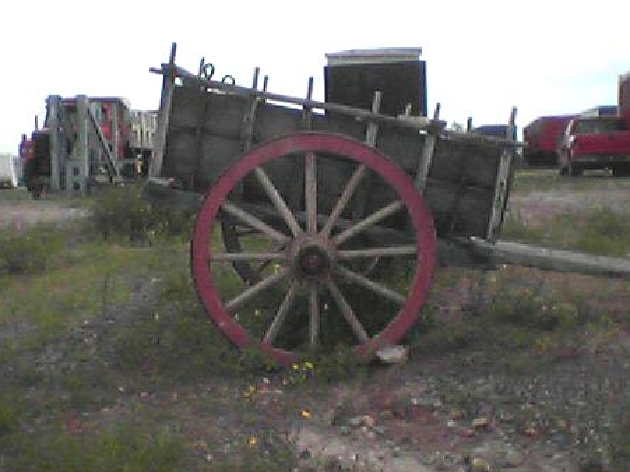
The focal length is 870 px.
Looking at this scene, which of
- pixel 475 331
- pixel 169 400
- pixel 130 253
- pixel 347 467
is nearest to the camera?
pixel 347 467

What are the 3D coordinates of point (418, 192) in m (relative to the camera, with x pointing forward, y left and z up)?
(5.80, -0.68, 0.29)

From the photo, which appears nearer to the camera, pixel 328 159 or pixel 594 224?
pixel 328 159

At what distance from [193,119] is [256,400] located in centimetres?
207

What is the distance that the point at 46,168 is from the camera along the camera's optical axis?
19.8 m

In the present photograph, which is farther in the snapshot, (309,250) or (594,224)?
(594,224)

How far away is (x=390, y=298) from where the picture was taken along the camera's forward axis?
5924 millimetres

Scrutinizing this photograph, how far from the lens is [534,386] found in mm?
5224

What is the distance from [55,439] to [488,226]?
3156 mm

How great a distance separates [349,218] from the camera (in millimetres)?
6173

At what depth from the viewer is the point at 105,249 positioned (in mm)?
10062

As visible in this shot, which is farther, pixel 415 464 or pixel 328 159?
pixel 328 159

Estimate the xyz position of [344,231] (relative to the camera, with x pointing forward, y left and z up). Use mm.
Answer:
(5948, -199, 33)

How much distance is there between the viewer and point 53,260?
31.6ft

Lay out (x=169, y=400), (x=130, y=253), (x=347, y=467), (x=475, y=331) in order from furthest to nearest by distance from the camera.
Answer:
(x=130, y=253)
(x=475, y=331)
(x=169, y=400)
(x=347, y=467)

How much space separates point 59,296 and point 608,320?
15.1ft

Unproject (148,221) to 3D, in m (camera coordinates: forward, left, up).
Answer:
(11.31, 2.16, 0.19)

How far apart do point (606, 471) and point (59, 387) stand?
3346mm

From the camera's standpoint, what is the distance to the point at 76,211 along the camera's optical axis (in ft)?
47.0

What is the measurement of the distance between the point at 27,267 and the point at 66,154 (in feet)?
32.3

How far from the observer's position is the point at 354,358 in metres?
5.69

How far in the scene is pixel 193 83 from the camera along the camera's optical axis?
6.03 metres

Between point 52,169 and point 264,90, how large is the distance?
13.6 m
